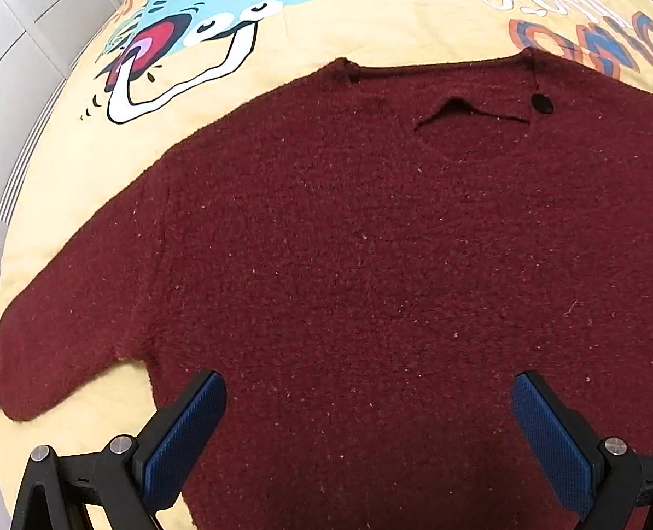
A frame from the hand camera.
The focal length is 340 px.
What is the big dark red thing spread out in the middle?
It is a fuzzy long-sleeved sweater laid out flat.
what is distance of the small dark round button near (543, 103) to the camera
214 mm.
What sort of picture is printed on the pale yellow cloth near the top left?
a blue cartoon face with an open mouth
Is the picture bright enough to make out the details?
Yes, the scene is lit well enough to see details clearly.
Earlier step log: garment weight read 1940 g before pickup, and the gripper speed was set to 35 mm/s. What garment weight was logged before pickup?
The logged garment weight was 1940 g.
